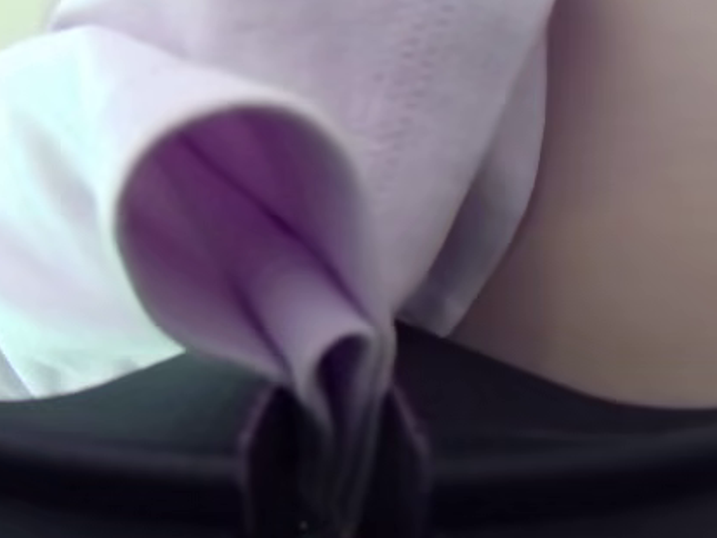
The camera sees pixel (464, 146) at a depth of 8.3 cm.
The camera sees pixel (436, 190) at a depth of 8.5 cm.
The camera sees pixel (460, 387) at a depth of 6.5 cm.
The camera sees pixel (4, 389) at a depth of 16.2 cm.
